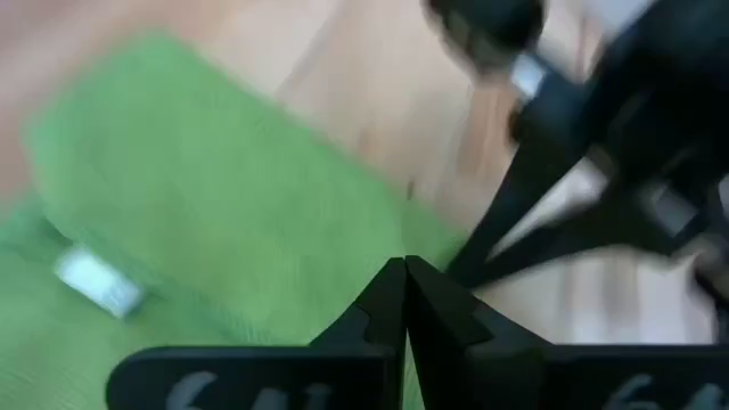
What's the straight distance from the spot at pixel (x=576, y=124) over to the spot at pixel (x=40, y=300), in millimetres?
Looks like 181 mm.
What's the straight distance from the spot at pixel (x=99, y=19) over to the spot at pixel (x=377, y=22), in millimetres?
Looks like 140 mm.
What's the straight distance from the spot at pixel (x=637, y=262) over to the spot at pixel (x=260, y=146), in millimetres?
Looks like 213 mm.
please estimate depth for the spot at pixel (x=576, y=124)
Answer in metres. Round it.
I'd say 0.13 m.
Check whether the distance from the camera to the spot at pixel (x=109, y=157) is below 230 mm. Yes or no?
Yes
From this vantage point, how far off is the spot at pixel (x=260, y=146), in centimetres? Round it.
About 16 cm from the camera.
